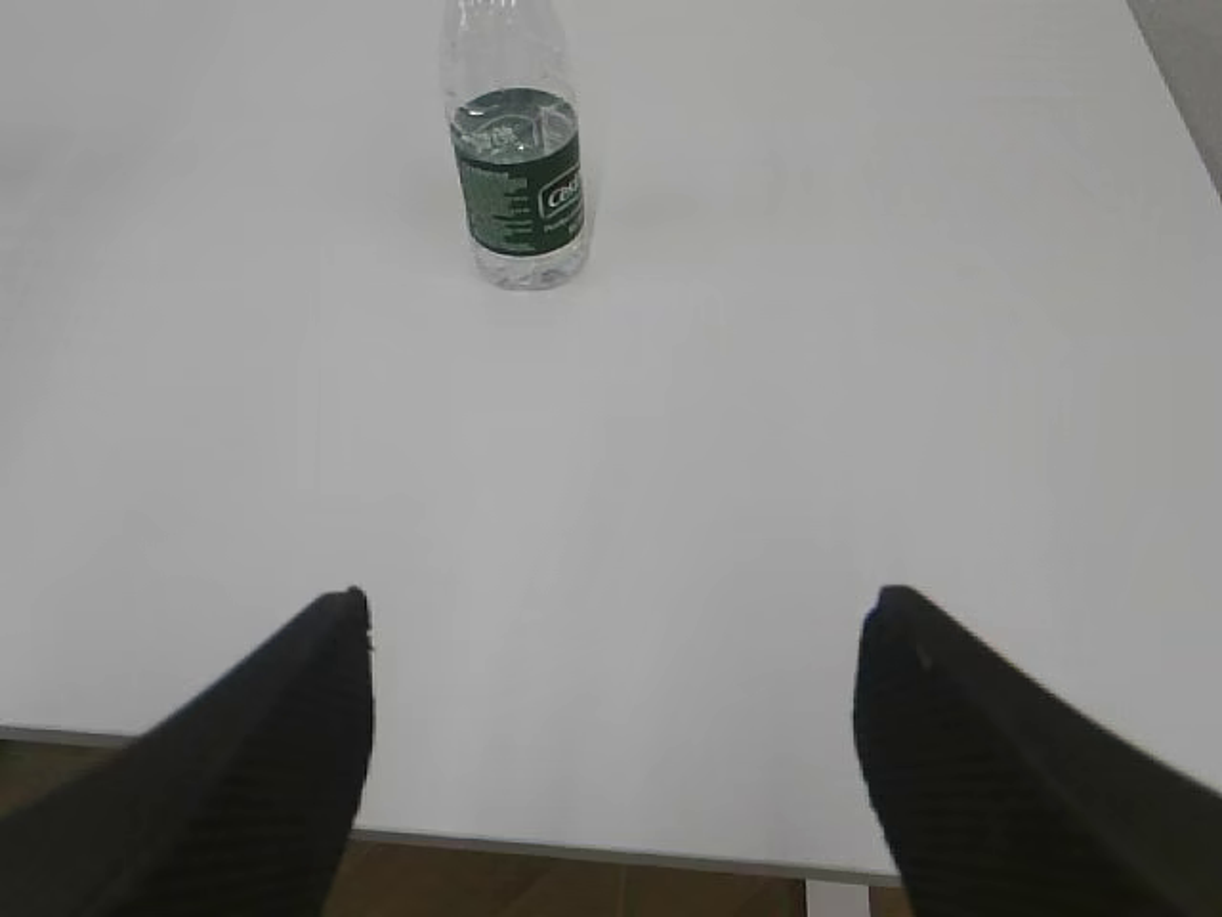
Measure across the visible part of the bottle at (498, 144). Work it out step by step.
Real size ≈ 5.4 cm
Edge pixels: (455, 149), (577, 136)
Apparent size = √((577 − 455)² + (149 − 136)²) = 123 px
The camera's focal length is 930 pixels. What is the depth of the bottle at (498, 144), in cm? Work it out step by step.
Distance from the camera = focal length × real size ÷ apparent size = 930 × 5.4 ÷ 123 = 40.8 cm
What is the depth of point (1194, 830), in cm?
6.8
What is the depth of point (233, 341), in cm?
45.6
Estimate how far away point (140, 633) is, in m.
0.36
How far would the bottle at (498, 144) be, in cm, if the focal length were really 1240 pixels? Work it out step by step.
Distance from the camera = focal length × real size ÷ apparent size = 1240 × 5.4 ÷ 123 = 54.4 cm
